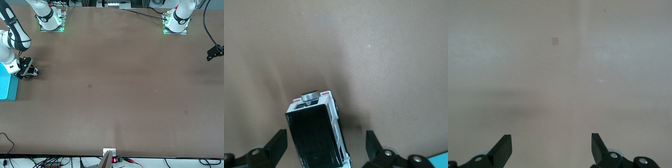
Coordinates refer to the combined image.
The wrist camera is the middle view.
The lateral move that lines the hand up with the white jeep toy located at [317, 130] is 0.3 inches left.
